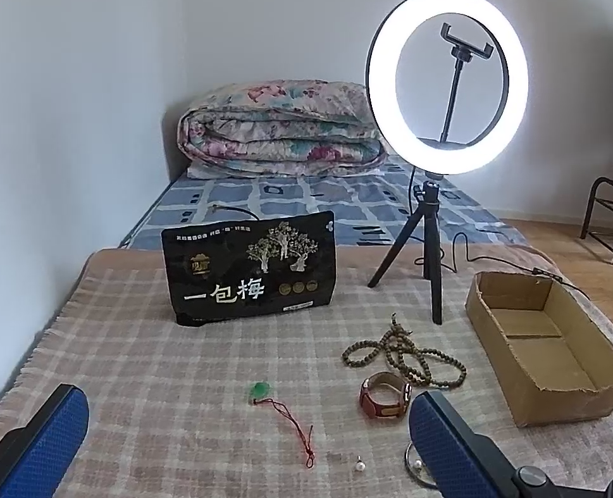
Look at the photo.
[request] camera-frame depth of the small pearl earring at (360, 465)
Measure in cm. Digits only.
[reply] 33.0
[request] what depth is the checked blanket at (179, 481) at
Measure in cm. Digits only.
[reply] 30.1
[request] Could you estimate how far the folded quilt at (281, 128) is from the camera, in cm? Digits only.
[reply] 127.4
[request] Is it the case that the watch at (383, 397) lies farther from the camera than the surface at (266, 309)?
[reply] No.
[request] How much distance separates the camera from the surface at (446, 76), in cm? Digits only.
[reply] 170.5
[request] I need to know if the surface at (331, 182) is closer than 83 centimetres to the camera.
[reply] No.
